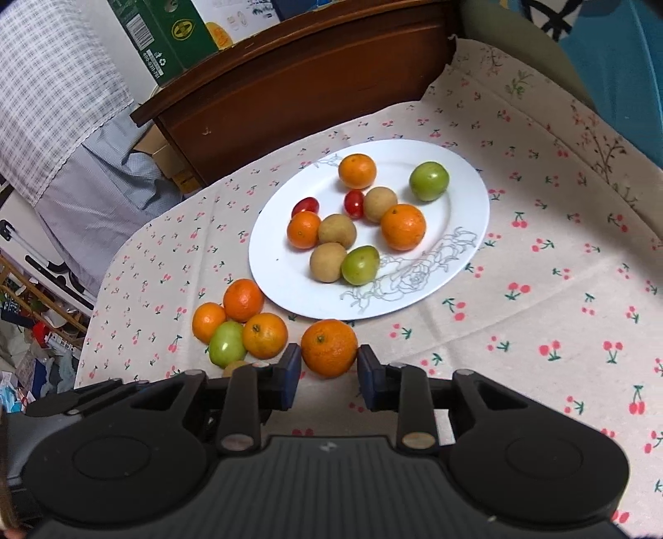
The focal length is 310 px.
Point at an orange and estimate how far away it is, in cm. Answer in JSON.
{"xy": [329, 347], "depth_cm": 14.1}
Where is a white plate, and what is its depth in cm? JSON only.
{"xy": [281, 270], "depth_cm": 24.3}
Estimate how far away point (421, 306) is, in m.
0.189
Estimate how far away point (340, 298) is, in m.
0.205
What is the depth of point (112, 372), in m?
0.266
